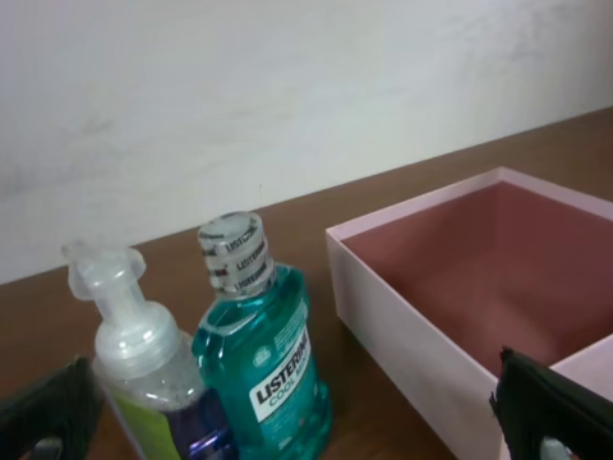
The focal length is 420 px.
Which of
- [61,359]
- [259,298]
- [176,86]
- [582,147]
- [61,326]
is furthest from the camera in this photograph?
[582,147]

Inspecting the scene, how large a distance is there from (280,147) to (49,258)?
1.161ft

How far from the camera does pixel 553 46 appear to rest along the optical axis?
687 millimetres

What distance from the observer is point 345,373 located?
1.070 feet

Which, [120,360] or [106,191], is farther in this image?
[106,191]

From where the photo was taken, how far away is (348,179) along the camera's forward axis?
663 millimetres

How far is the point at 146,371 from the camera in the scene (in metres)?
0.21

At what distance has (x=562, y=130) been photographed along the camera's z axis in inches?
27.96

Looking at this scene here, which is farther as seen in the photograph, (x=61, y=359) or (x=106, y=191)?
(x=106, y=191)

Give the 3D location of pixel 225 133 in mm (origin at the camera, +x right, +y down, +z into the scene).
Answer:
(-112, -133, 570)

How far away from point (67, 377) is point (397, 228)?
0.32 metres

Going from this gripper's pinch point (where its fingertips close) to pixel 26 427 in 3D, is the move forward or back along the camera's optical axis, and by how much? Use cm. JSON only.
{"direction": "back", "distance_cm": 2.5}

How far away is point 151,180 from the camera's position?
22.11 inches

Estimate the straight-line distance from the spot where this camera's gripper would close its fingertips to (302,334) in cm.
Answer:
14.1

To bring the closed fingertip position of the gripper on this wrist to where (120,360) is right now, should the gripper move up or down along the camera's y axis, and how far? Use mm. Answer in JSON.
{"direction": "down", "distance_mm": 33}

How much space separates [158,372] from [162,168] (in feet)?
1.31

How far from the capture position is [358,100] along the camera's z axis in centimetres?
61.5

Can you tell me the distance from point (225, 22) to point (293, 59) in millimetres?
99

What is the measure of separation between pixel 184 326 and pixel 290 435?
0.674ft

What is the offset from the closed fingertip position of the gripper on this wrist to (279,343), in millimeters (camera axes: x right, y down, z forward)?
(-11, 23, 115)

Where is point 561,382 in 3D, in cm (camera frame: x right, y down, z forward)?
(4.7, 2.8, 7.6)

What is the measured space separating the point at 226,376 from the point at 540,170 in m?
0.56

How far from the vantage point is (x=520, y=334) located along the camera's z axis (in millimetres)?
331

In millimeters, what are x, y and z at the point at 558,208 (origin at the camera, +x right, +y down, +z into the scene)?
(213, -18, 352)

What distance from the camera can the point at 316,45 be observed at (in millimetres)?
565

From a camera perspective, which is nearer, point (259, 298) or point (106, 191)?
point (259, 298)

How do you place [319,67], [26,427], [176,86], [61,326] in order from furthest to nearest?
[319,67] → [176,86] → [61,326] → [26,427]
